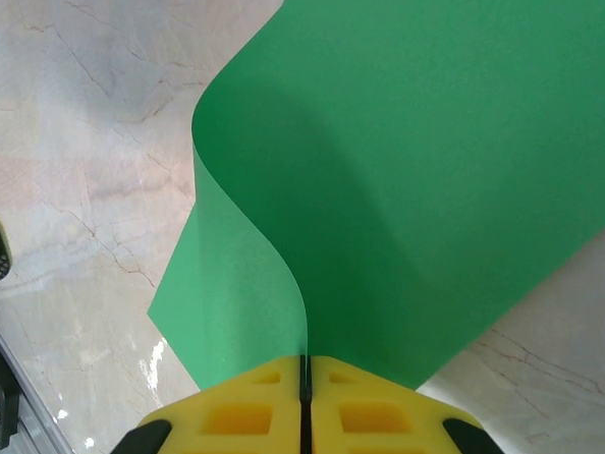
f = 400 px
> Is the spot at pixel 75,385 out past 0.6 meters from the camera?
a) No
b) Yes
a)
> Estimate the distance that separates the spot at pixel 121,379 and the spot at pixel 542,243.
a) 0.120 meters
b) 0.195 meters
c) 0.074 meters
b)
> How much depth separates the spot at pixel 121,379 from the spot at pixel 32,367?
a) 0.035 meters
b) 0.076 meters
b)
